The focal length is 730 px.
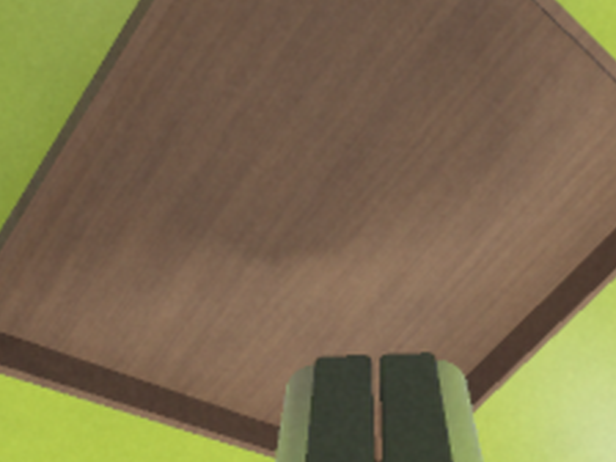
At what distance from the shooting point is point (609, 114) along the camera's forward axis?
153 mm

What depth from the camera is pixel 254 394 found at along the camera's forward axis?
7.11 inches

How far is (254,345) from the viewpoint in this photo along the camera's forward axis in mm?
172

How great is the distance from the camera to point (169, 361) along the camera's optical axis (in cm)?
17.0

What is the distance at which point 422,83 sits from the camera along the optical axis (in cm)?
14.2

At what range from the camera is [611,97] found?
151mm

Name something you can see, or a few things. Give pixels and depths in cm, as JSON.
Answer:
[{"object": "tray", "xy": [323, 152], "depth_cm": 14.7}]

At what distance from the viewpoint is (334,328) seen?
17.3 cm

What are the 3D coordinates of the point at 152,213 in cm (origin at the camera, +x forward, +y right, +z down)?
(14.8, -3.0, -0.3)

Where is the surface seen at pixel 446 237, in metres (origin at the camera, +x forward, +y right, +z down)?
(0.164, 0.032, 0.002)

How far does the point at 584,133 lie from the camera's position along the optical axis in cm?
15.4
